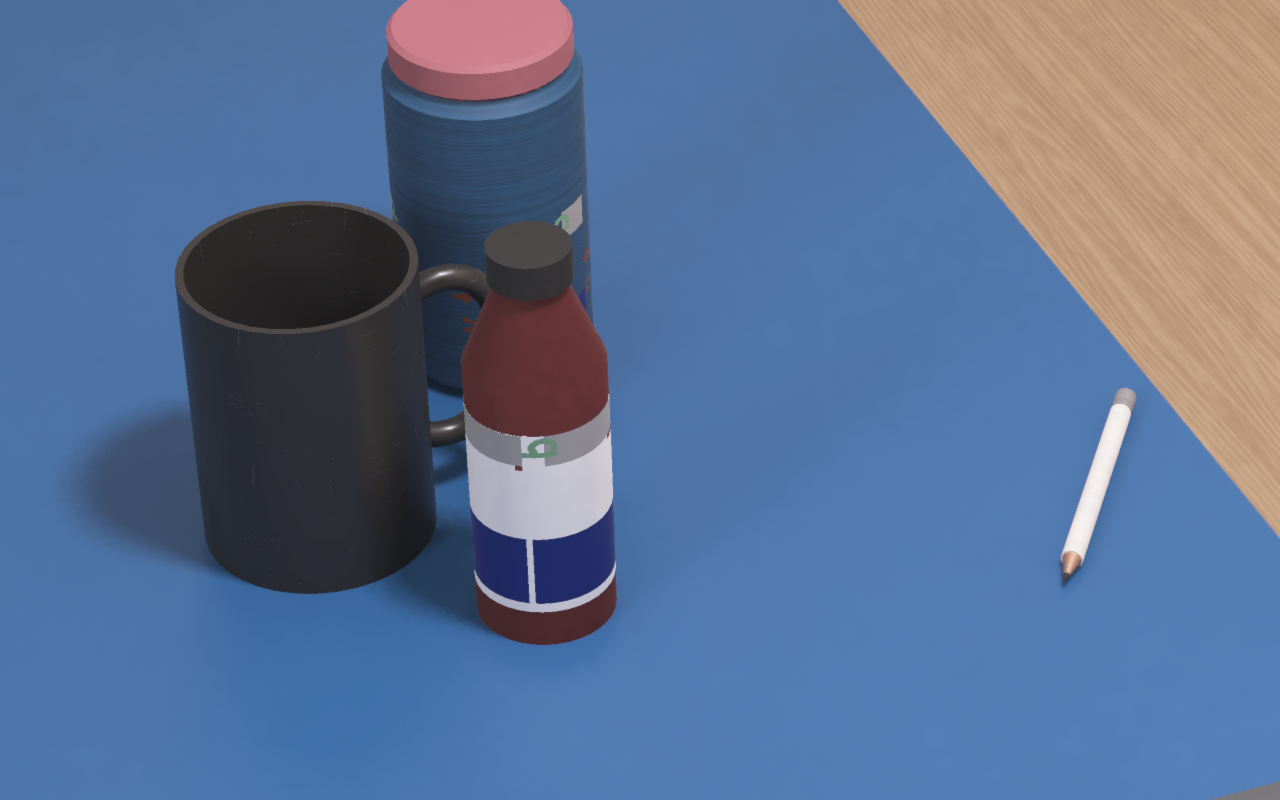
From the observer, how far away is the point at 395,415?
134.0cm

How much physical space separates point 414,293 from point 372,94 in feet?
1.126

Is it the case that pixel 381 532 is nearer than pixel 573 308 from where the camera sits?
No

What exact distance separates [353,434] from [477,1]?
191 mm

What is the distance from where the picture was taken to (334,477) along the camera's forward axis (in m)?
1.338

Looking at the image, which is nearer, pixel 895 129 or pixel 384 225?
pixel 384 225

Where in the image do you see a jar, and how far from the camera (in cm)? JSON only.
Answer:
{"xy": [482, 143], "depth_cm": 139.4}

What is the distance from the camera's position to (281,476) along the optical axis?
1.337 m

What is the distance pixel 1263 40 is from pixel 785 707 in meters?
1.836

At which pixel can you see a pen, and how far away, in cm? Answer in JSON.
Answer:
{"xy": [1097, 481], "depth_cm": 139.6}

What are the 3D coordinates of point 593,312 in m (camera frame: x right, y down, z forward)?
(-0.019, -0.035, 1.512)

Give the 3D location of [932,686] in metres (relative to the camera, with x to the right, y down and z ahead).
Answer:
(0.103, 0.100, 1.314)

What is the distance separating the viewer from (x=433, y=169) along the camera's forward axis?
1.406 meters

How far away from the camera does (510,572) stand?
1.323 m

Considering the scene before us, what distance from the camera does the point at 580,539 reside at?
1317mm

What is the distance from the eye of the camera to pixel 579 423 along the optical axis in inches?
50.76

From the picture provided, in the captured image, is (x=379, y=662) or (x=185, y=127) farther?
(x=185, y=127)

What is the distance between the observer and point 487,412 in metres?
1.287

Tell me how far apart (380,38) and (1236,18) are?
150.7 cm
